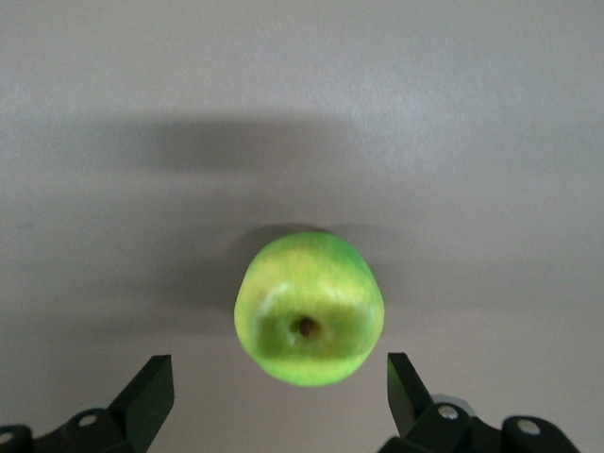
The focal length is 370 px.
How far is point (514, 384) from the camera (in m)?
0.260
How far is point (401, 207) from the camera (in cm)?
22.8
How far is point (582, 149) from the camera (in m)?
0.218
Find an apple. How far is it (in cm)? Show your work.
Pixel: (309, 306)
Edge pixels: (255, 255), (363, 363)
Span in pixels = √((363 - 255)² + (363 - 255)²) = 153 px
Real span ≈ 7.9 cm
Depth = focal length · real span / span in pixels = 370 · 7.9 / 153 = 19.1 cm
